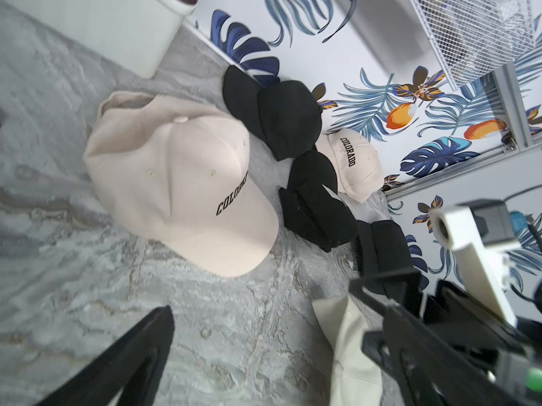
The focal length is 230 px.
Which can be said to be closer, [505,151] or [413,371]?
[413,371]

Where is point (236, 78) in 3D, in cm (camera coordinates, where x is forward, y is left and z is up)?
(46.0, 7.0, 24.1)

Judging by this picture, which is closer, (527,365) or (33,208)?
(527,365)

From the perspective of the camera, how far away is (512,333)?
16.8 centimetres

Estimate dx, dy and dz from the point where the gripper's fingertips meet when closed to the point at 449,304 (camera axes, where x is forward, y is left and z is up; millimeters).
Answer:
(115, -165, -44)

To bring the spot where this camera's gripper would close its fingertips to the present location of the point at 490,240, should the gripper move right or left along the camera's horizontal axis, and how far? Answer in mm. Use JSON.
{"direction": "right", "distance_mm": 176}

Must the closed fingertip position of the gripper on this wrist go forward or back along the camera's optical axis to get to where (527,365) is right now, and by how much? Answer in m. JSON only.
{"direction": "forward", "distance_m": 0.060}

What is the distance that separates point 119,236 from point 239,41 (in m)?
0.439

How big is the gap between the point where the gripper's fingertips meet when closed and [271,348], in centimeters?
28.0

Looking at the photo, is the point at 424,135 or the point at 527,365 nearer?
the point at 527,365

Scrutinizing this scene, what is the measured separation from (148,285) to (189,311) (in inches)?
2.19

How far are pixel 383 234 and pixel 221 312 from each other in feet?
1.582

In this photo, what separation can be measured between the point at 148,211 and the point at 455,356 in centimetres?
26.5

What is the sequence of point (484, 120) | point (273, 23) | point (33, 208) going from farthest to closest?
1. point (484, 120)
2. point (273, 23)
3. point (33, 208)

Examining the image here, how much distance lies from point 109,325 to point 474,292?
1.113ft

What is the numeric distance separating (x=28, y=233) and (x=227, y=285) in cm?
20.7

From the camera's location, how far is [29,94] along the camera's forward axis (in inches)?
9.53

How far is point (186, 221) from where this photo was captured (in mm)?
265

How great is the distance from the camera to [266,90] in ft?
1.555

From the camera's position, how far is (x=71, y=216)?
0.236 metres

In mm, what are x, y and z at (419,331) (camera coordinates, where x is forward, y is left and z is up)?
(80, -52, -42)

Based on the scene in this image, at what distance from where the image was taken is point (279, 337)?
34.9 centimetres

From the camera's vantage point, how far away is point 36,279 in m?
0.209

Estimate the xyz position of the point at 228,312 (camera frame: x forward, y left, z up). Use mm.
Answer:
(311, 56, -135)

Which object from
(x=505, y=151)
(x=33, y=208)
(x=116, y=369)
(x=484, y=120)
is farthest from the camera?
(x=505, y=151)

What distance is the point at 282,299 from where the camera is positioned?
0.375 m

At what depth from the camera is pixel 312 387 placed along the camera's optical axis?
36.0 centimetres
